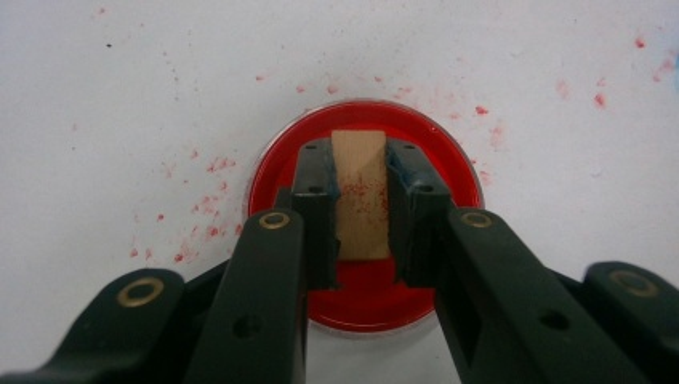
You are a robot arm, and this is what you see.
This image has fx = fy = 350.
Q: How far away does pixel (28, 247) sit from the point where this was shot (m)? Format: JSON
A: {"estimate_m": 0.125}
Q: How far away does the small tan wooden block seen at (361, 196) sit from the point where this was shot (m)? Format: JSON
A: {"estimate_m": 0.100}
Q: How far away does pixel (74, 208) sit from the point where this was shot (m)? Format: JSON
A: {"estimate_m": 0.127}
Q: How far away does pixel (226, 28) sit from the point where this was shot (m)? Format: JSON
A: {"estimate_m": 0.139}
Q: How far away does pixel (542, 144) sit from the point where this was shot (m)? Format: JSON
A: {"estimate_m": 0.130}
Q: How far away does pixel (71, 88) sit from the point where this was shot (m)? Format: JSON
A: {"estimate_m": 0.135}
